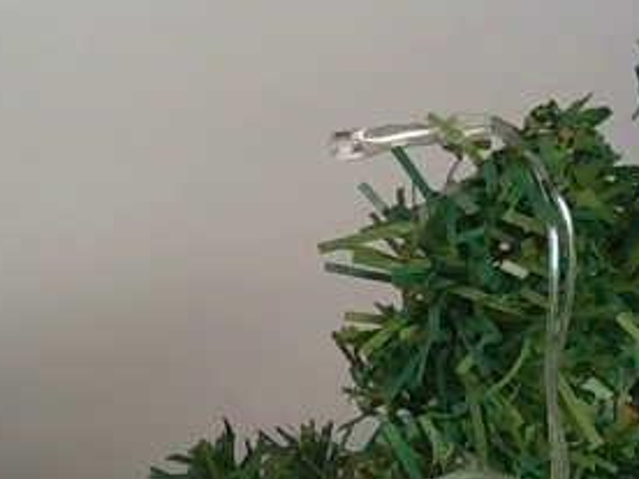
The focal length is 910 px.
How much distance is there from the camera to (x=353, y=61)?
607 millimetres

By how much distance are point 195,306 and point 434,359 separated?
1.597ft

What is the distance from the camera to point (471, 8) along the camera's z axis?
0.639 m

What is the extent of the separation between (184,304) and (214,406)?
0.102m

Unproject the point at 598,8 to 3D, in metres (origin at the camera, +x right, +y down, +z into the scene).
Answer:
(0.215, -0.178, 0.707)

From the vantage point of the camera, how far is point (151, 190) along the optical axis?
0.569 metres

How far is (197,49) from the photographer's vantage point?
0.543m

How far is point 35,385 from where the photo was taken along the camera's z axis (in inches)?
23.17

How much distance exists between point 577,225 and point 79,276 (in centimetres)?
47.0

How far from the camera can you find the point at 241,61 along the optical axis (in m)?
0.563

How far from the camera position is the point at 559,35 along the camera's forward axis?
69.9 cm

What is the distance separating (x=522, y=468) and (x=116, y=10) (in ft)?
1.367

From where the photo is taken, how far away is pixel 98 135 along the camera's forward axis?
0.534 metres

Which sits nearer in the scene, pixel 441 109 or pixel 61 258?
pixel 61 258

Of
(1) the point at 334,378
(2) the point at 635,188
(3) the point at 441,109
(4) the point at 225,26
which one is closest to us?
(2) the point at 635,188

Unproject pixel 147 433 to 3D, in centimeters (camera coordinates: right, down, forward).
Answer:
(-12.6, 14.3, 65.8)

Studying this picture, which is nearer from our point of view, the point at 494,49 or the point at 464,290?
the point at 464,290

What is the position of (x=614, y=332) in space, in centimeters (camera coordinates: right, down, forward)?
(4.7, 1.5, 14.4)

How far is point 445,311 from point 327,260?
52.0cm

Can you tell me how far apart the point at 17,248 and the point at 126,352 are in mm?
115

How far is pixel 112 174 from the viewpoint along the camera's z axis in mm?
551

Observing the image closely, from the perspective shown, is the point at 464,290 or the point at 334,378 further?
the point at 334,378

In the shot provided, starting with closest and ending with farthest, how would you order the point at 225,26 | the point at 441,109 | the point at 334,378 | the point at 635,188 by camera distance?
the point at 635,188 → the point at 225,26 → the point at 441,109 → the point at 334,378
